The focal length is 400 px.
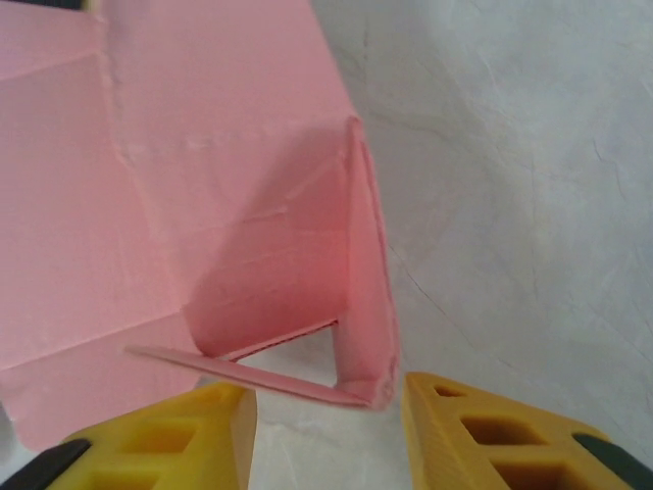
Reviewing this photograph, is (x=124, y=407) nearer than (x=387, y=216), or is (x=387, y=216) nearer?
(x=124, y=407)

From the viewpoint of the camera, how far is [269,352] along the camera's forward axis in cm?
16.3

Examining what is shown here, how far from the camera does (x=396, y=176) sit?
182mm

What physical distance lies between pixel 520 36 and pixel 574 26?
2.8 cm

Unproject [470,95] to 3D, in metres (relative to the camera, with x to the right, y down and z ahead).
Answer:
(0.072, -0.073, 0.192)

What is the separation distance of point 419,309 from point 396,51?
0.128 meters

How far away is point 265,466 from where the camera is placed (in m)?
0.152

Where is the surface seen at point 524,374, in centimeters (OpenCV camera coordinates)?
(8.1, 5.1, 15.9)

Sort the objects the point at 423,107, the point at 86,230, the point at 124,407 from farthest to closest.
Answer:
the point at 423,107 → the point at 86,230 → the point at 124,407

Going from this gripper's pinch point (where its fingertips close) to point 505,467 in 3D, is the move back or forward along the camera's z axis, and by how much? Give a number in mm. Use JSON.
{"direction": "back", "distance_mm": 35}

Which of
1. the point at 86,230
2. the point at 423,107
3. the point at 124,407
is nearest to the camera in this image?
the point at 124,407

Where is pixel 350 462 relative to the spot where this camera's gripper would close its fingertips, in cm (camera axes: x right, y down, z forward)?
(0.9, 4.8, 5.9)

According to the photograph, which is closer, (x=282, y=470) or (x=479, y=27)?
(x=282, y=470)

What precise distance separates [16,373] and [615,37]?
310 mm

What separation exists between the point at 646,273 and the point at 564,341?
1.89 inches

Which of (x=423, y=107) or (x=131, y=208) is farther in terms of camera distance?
(x=423, y=107)

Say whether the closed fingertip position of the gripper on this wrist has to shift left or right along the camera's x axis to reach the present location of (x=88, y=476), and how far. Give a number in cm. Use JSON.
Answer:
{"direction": "left", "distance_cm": 3.5}

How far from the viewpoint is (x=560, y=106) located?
0.190m

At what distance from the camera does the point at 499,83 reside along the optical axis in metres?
0.193

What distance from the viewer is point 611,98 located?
0.190 m

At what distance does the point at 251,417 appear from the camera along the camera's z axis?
0.089 metres

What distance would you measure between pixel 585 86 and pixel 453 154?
0.249ft

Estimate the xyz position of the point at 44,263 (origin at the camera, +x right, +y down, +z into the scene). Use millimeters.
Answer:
(-114, 7, 163)

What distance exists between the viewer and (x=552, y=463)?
2.27 inches

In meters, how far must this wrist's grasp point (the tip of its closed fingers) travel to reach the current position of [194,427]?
0.033

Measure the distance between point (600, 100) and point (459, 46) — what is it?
7.2cm

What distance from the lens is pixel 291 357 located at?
162 mm
